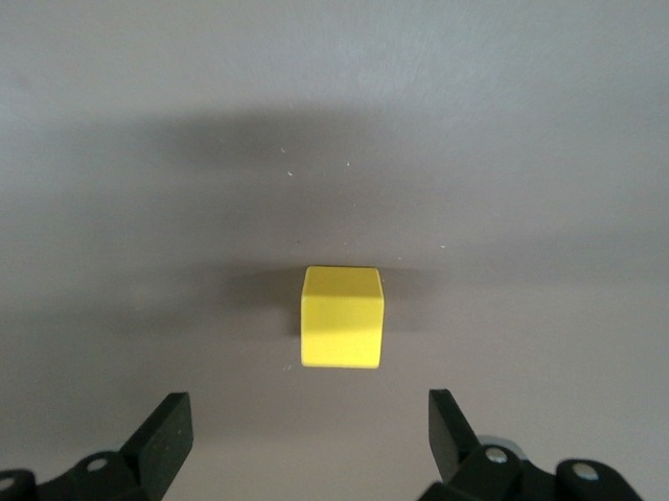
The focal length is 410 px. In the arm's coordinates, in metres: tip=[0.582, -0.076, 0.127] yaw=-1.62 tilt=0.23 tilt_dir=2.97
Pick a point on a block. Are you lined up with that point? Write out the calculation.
Block: pixel (341, 318)
Spot straight below the gripper: (321, 299)
Gap right in the image ≈ 0.012 m
Gap up in the image ≈ -0.013 m
Image right, in the arm's axes = (cos(yaw), sin(yaw)) = (cos(-1.62), sin(-1.62)) = (-0.049, -0.999)
Image up, in the arm's axes = (-sin(yaw), cos(yaw)) = (0.999, -0.049)
Move = gap right × image right + gap up × image up = 0.012 × (-0.049, -0.999) + (-0.013) × (0.999, -0.049) = (-0.014, -0.011) m
Target = tip + move = (0.582, -0.076) + (-0.014, -0.011) = (0.568, -0.087) m
Length of the move = √((-0.014)² + (-0.011)²) = 0.018 m
Lined up (within 0.02 m)? 0.018 < 0.02, so yes
